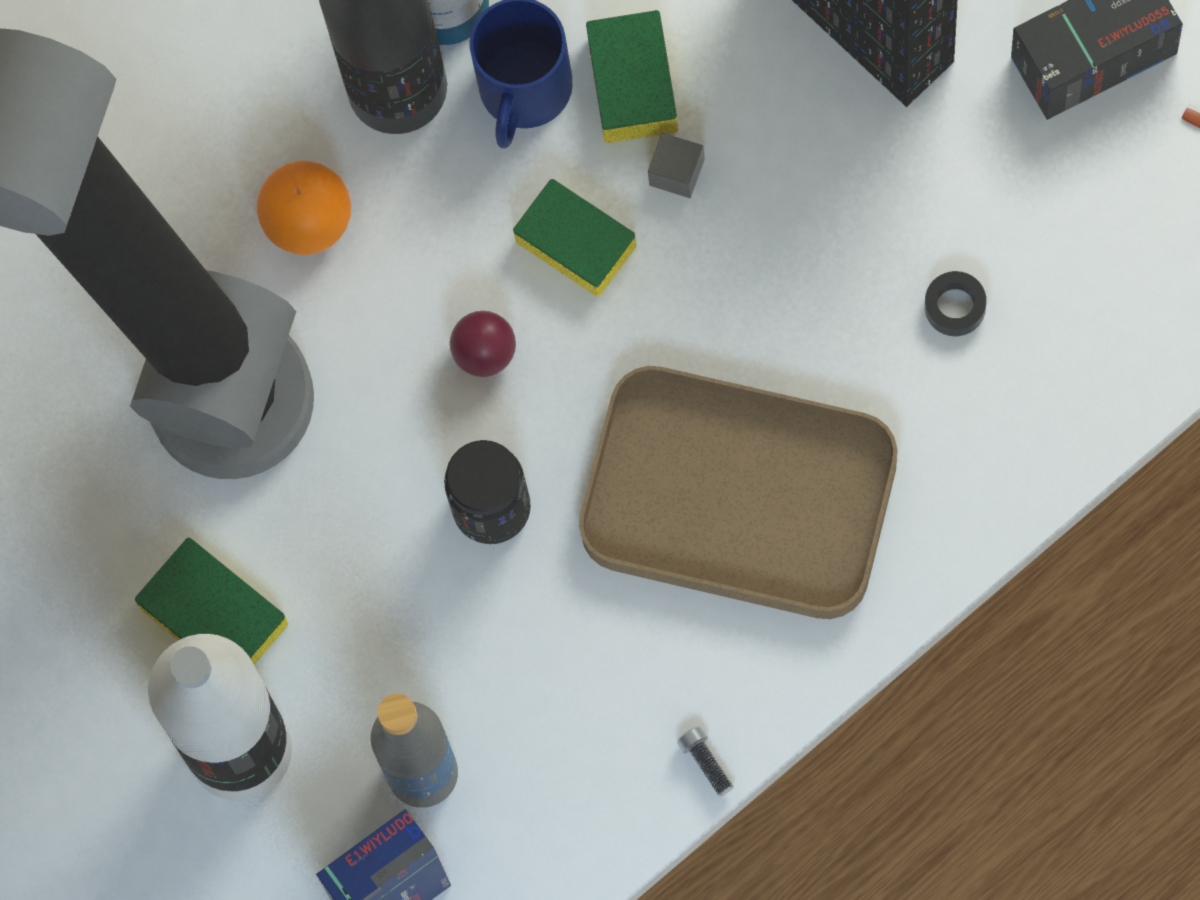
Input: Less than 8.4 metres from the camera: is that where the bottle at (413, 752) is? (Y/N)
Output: Y
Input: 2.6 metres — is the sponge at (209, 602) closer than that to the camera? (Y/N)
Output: N
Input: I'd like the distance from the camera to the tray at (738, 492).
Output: 3.97 metres
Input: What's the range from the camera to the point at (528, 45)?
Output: 4.09 metres
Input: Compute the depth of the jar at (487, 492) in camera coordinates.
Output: 3.88 metres
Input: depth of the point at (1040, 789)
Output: 4.72 metres
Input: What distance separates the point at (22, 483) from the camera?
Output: 4.01 metres
